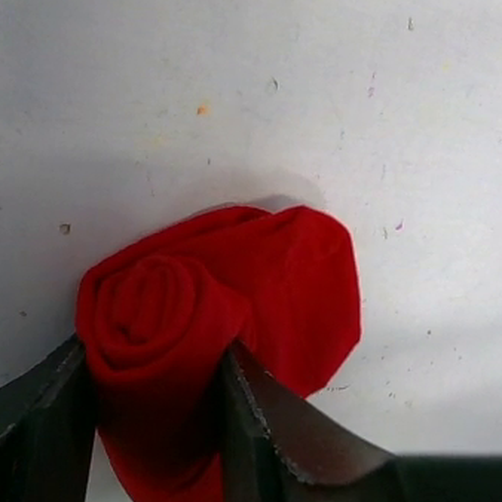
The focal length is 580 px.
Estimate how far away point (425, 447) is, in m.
0.30
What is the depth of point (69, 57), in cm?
11.8
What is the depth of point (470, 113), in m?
0.20
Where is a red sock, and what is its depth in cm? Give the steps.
Position in the image: (251, 275)
Endpoints: (120, 478), (277, 212)
Span in pixels = sqrt((277 - 120)**2 + (478 - 212)**2) = 309 px
True span ~ 8.2 cm
Distance = focal length * true span / span in pixels = 580 * 8.2 / 309 = 15.4 cm
